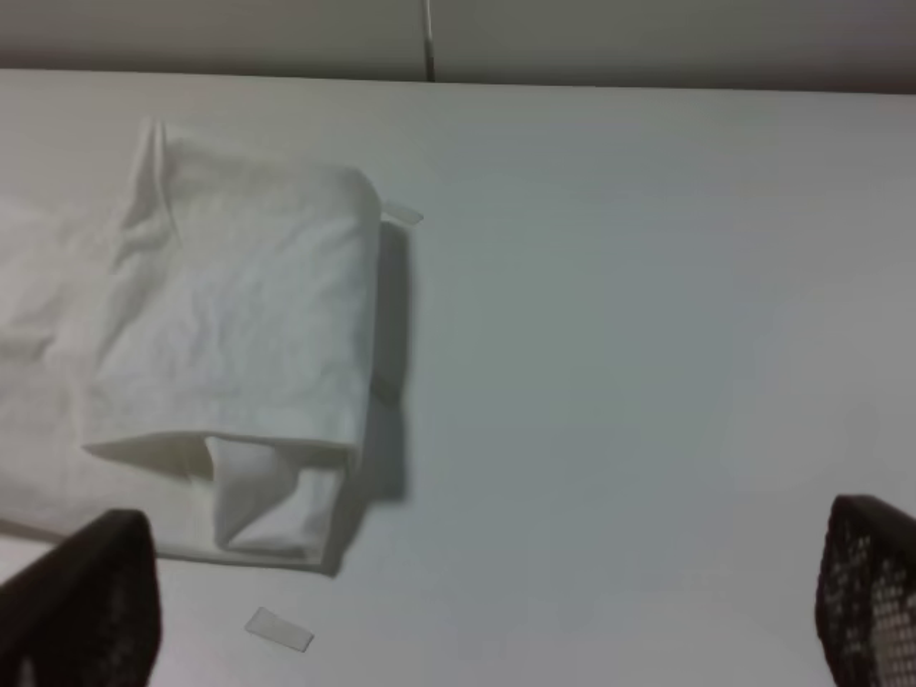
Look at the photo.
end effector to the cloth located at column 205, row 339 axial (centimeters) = 31.6
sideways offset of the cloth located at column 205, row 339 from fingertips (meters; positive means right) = -0.132
